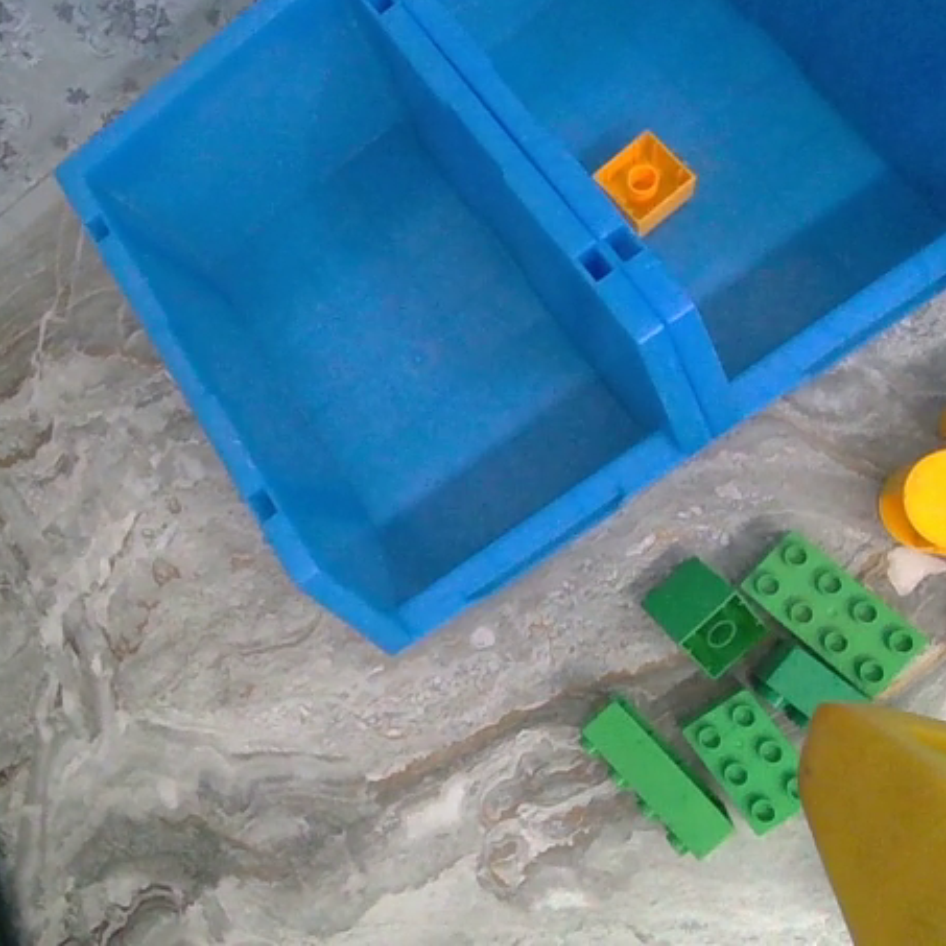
**How much should the end effector move right or left, up or down, and forward or back to get to the green lego near (646,767)? Report lengths in cm.**
Right 10.3cm, down 18.1cm, forward 16.8cm.

**Are my fingertips within 60cm of the green brick near (738,742)? Return a boolean.**
True

